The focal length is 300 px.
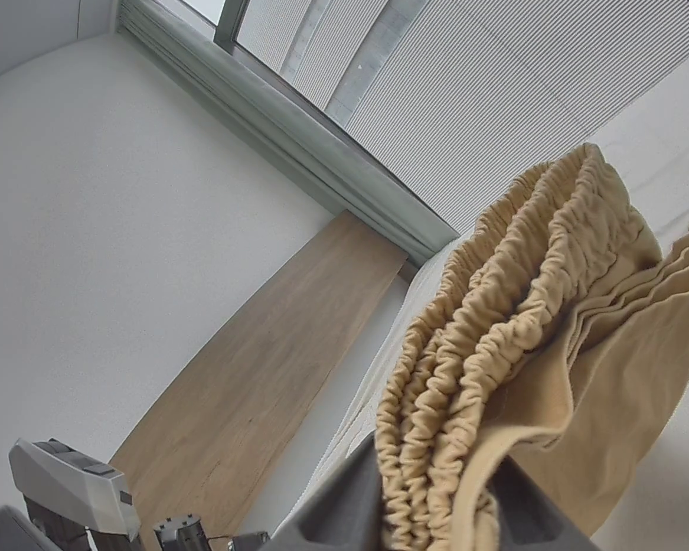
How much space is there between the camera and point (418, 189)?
4.452ft

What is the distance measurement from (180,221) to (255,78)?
0.716 m

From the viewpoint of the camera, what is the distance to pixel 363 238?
1435 millimetres

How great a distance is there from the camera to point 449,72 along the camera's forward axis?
3.232 ft

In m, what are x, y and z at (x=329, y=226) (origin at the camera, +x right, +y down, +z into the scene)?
(-0.071, -0.222, 1.411)

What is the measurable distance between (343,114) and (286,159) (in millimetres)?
348

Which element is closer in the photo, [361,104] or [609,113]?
[609,113]

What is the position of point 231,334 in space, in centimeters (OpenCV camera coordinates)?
(-38.5, 19.5, 102.9)

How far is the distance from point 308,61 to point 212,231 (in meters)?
0.876

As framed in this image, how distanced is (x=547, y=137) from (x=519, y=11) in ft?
1.566

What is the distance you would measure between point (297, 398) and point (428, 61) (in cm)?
131.0

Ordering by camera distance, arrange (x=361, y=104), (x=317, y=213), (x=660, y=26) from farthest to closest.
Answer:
(x=317, y=213) → (x=361, y=104) → (x=660, y=26)

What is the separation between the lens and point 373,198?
4.384ft

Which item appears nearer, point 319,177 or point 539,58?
point 539,58

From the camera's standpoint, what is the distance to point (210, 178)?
1.346m

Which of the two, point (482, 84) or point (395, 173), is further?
point (395, 173)

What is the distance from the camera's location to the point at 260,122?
4.507ft

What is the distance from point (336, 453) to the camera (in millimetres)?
764

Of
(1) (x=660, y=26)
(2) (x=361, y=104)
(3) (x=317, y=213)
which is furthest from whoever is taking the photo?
(3) (x=317, y=213)

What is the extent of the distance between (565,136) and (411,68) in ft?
2.182

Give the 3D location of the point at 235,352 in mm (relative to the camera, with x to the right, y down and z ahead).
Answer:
(-363, 248, 1003)

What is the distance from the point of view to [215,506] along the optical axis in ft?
2.411

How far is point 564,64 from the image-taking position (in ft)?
2.387
